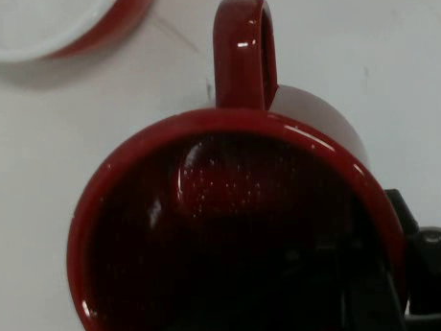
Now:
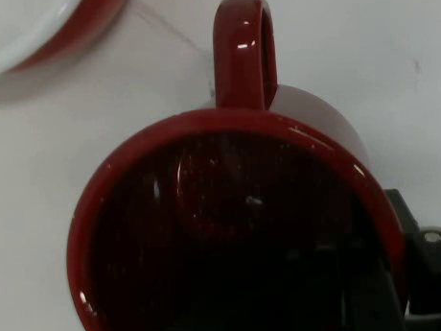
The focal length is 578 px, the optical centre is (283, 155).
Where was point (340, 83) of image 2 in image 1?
[312, 88]
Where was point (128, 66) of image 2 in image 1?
[142, 66]
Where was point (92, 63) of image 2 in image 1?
[113, 63]
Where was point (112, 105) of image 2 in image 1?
[127, 97]
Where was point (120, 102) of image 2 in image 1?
[133, 95]
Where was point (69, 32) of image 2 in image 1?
[98, 33]
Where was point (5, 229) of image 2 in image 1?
[28, 196]
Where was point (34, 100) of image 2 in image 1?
[63, 90]
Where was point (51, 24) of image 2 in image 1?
[86, 24]
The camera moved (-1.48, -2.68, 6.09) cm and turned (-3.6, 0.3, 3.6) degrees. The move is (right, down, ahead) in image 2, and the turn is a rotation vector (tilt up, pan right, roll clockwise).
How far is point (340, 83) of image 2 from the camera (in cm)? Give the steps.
Same point in image 1: (312, 88)
Lens distortion: small
Without the rotation = (312, 88) rotated by (3.6, -0.3, -3.6) degrees = (304, 49)
Parallax in x = 304 - 340 = -36 px
Pixels from centre = 304 - 283 = 21 px
Depth = (focal length * move right - pixels from centre * move ahead) / parallax = (578 * (-1.48) - 21 * 6.09) / (-36) = (-855.44 - 127.89) / (-36) = -983.33 / (-36) = 27.3 cm
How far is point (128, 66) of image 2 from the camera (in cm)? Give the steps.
Same point in image 1: (142, 66)
Lens distortion: small
Without the rotation = (142, 66) rotated by (3.6, -0.3, -3.6) degrees = (131, 38)
Parallax in y = 38 - 66 = -28 px
Pixels from centre = 38 - 155 = -117 px
Depth = (focal length * move down - pixels from centre * move ahead) / parallax = (578 * (-2.68) - (-117) * 6.09) / (-28) = (-1549.04 - (-712.53)) / (-28) = -836.51 / (-28) = 29.9 cm
